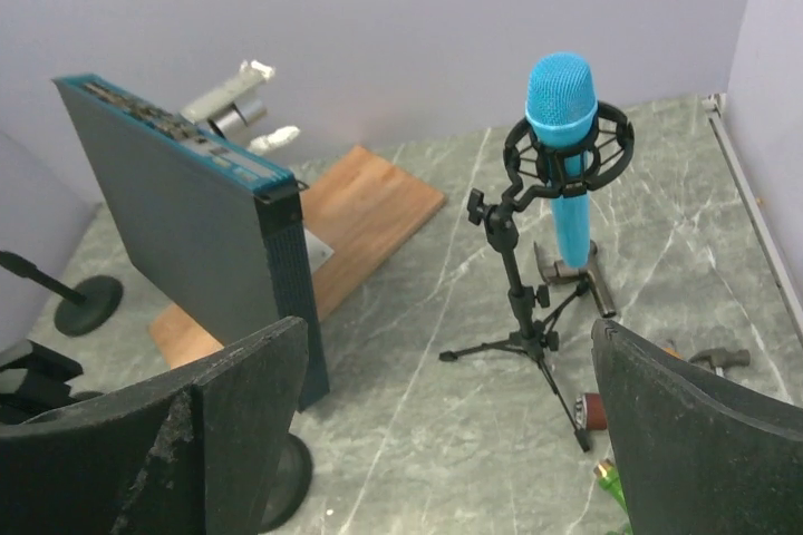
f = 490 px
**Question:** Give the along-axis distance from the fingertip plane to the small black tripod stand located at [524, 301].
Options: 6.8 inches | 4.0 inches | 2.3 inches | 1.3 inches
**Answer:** 6.8 inches

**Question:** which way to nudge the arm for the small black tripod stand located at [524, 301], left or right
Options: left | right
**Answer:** right

